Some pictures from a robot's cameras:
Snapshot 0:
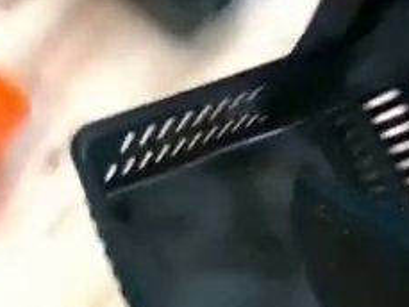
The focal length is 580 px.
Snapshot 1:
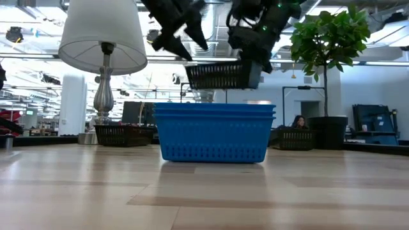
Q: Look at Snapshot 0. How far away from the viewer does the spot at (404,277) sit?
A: Roughly 0.086m
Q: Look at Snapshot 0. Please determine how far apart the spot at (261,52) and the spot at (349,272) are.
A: Roughly 0.364m
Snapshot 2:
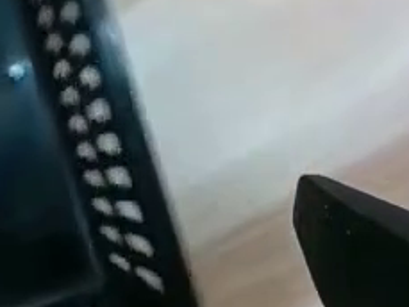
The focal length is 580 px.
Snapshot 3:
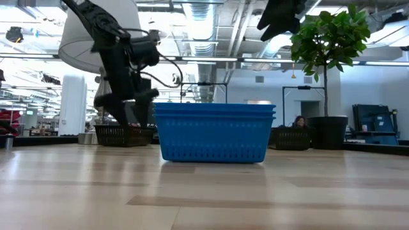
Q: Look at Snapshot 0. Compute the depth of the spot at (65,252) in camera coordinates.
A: Roughly 0.342m
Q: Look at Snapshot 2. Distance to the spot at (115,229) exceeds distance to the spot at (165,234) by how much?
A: Roughly 0.027m
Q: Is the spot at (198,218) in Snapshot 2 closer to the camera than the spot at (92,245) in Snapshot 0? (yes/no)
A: Yes
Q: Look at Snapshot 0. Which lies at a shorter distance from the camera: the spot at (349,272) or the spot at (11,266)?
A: The spot at (349,272)
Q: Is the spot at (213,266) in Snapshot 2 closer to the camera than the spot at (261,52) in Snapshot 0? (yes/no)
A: Yes
